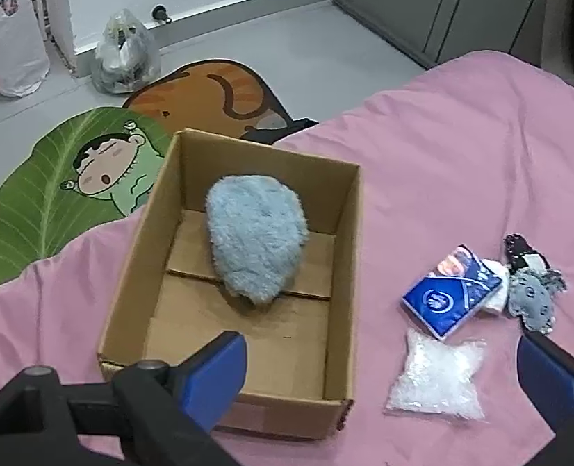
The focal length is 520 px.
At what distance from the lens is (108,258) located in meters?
0.438

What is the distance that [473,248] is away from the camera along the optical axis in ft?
1.581

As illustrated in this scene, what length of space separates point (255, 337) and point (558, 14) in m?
0.729

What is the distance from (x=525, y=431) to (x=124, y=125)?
3.641 feet

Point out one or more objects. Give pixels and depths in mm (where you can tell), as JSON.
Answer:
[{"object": "box", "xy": [344, 239]}, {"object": "plush", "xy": [257, 239], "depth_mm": 382}]

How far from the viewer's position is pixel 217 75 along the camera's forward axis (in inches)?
53.96

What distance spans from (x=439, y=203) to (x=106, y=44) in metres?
1.022

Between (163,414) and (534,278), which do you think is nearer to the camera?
(163,414)

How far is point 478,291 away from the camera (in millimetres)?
405

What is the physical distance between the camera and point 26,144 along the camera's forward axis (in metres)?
1.151

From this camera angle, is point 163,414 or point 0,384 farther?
point 0,384

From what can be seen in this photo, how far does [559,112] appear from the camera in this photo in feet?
2.015

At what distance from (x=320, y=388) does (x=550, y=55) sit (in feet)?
2.308

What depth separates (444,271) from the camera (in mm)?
426

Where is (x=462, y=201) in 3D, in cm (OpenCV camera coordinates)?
(18.2, -3.3, 52.0)

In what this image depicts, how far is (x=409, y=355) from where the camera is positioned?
398mm

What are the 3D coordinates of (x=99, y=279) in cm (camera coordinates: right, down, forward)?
(-16.1, 4.0, 42.2)

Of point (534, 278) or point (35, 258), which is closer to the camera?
point (534, 278)
